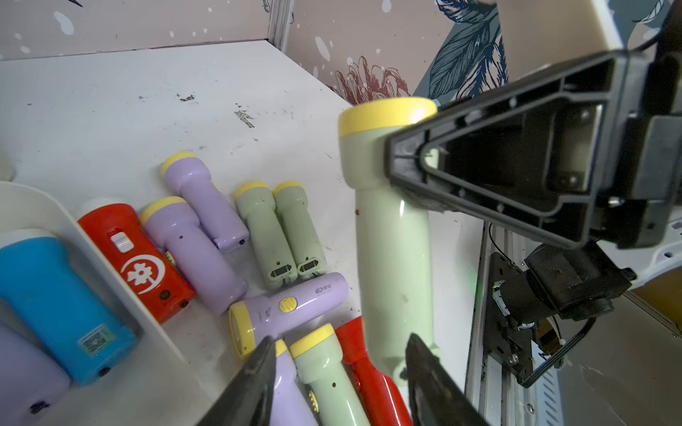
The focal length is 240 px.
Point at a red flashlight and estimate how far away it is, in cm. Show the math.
Pixel: (110, 224)
Edges: (93, 200), (180, 309)
Size in the image = sqrt((180 - 93)^2 + (309 - 200)^2) = 139 px
True size ≈ 11.9 cm
Depth = focal length * true size / size in the image = 240 * 11.9 / 139 = 20.5 cm
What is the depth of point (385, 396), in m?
0.217
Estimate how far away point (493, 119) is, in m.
0.088
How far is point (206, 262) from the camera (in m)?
0.228
